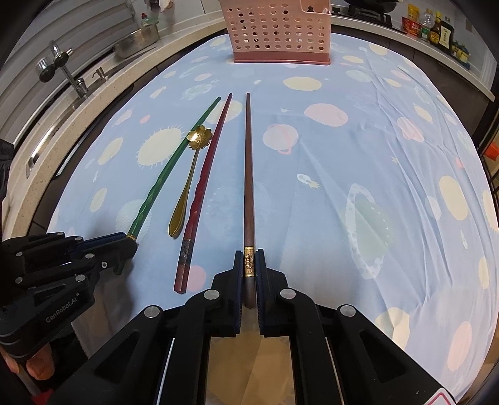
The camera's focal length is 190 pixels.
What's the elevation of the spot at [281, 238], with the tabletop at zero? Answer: roughly 0.000 m
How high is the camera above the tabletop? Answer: roughly 0.125 m
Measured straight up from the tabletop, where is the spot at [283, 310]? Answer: roughly 0.044 m
